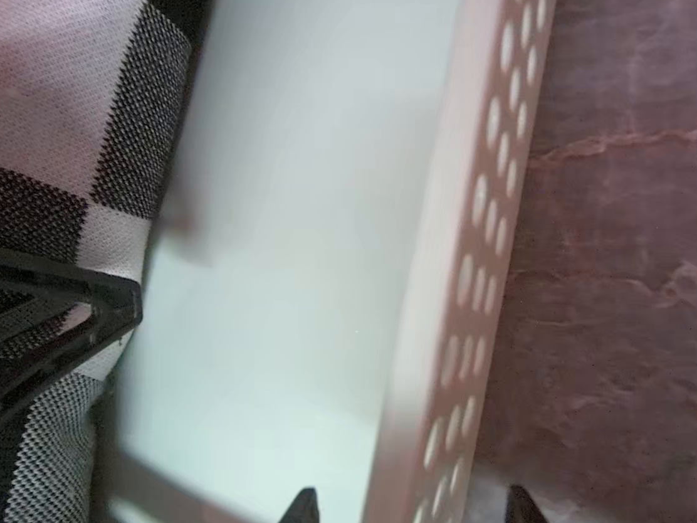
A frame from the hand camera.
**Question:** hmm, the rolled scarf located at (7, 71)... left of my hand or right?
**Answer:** The rolled scarf located at (7, 71)? left.

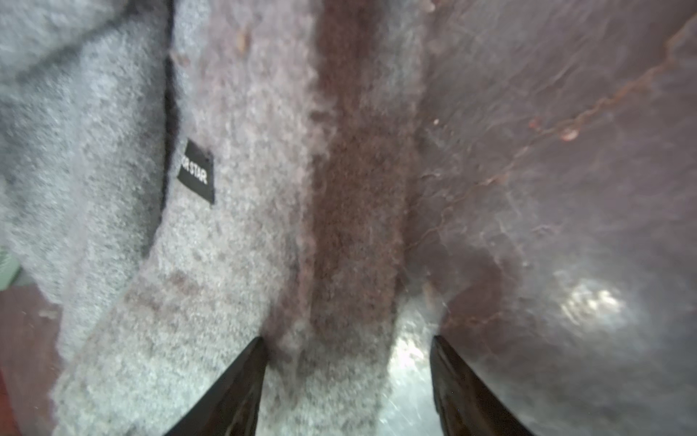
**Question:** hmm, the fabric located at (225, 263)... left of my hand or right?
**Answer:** The fabric located at (225, 263)? left.

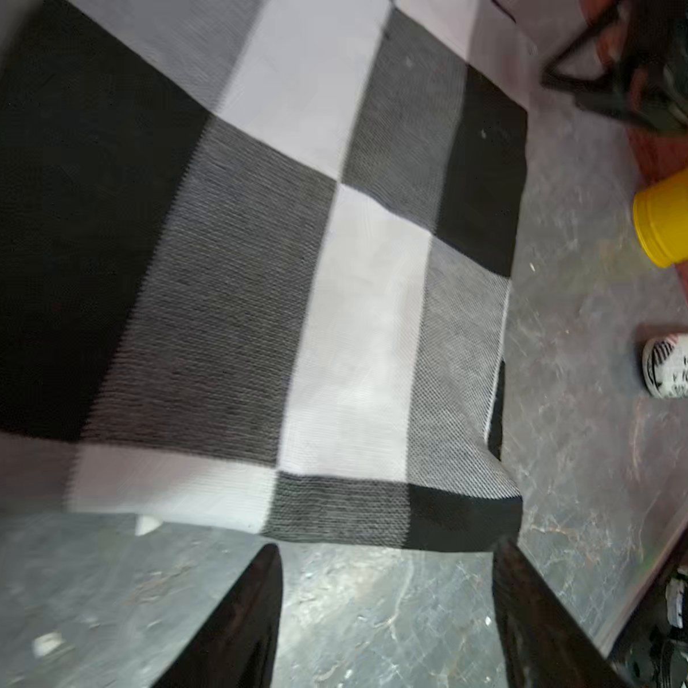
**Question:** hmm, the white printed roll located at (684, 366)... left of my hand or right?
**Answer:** The white printed roll located at (684, 366)? right.

